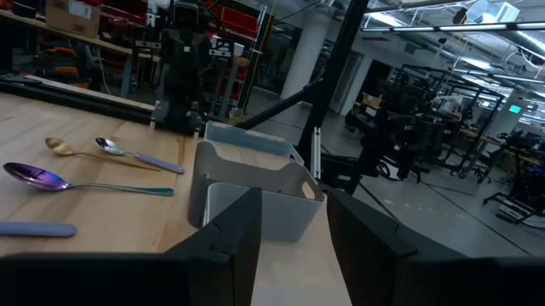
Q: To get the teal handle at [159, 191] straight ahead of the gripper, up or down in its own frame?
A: You'd move down.
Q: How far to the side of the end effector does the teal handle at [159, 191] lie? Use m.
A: Just about 0.195 m to the left.
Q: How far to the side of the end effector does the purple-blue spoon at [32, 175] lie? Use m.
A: Just about 0.320 m to the left.
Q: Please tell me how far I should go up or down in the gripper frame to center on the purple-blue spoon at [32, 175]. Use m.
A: The gripper should go 0.088 m down.
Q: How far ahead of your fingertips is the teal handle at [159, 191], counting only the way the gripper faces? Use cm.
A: It's 29.7 cm.
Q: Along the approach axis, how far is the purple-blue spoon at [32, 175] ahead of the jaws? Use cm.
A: That'd be 22.2 cm.
